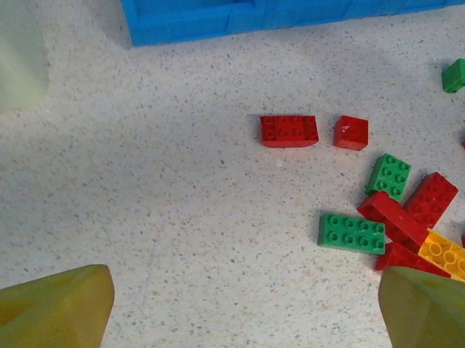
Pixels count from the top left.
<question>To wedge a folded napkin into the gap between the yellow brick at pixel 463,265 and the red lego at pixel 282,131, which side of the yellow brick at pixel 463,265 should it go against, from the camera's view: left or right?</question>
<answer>Left.</answer>
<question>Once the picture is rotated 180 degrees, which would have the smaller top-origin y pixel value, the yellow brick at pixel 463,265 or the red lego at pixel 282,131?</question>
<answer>The yellow brick.</answer>
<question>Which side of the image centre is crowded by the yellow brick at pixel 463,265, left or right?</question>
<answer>Right.</answer>
